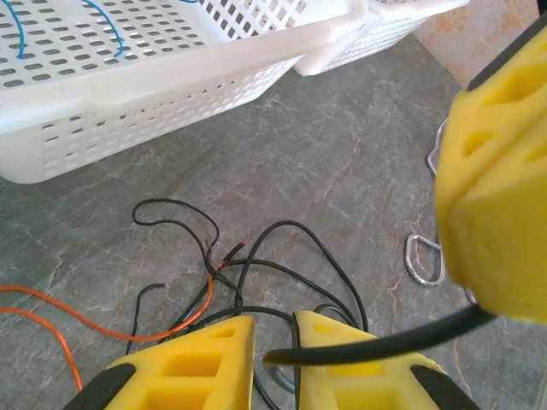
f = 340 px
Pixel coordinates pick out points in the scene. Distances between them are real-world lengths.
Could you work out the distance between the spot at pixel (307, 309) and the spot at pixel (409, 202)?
Roughly 0.162 metres in a straight line.

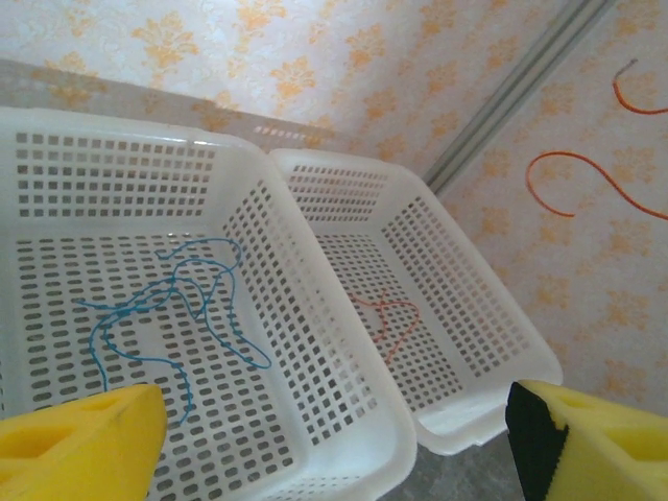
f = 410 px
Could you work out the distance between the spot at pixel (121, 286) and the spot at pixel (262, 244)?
Roughly 0.134 metres in a straight line.

